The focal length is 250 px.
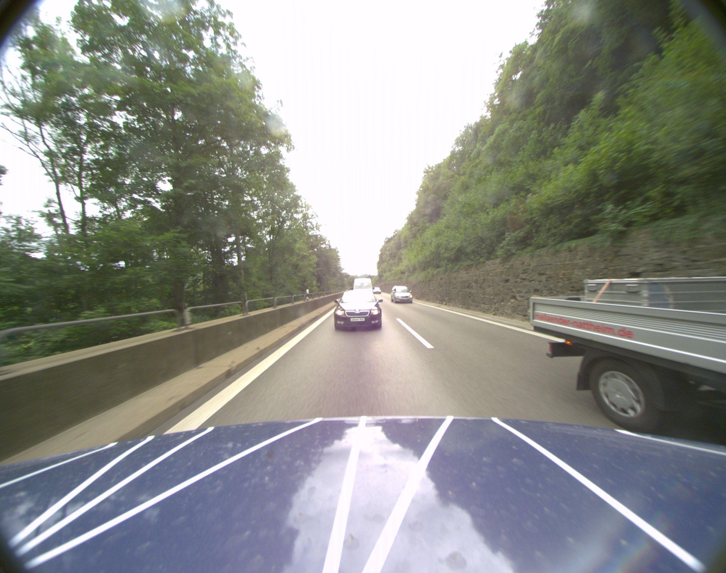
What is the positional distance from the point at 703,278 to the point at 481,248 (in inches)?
554

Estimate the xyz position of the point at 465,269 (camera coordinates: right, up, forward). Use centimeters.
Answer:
(678, 132, 1706)

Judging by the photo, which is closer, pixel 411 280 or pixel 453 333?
pixel 453 333

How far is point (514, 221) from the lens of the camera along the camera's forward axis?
11.8 m

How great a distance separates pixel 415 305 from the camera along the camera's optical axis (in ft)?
71.3

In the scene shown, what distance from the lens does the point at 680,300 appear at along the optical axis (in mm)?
2143

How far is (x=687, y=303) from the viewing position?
2084 millimetres

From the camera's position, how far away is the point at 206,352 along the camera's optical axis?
5.05 meters

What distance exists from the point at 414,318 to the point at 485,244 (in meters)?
6.44

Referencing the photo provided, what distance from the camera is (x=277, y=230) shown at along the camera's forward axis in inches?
1313

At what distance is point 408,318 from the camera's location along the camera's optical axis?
12961mm

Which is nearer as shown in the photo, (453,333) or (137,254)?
(453,333)

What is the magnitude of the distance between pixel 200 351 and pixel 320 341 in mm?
3710

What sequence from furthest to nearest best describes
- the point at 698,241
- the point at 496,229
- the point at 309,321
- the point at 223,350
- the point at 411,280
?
the point at 411,280
the point at 496,229
the point at 309,321
the point at 223,350
the point at 698,241

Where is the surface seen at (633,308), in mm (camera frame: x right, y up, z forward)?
(2583, -187, 2446)

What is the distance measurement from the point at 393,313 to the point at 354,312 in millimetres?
7238

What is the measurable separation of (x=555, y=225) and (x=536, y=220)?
5.16ft

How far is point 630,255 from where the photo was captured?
246 centimetres

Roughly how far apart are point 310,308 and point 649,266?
549 inches

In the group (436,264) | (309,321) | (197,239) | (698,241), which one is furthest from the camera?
(436,264)

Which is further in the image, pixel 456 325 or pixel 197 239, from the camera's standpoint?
pixel 197 239

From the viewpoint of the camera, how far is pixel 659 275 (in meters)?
2.22

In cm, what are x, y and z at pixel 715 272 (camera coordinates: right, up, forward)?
(275, 13, 200)
